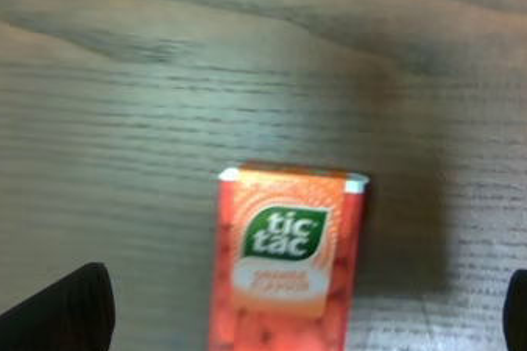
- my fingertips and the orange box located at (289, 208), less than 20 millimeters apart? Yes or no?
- No.
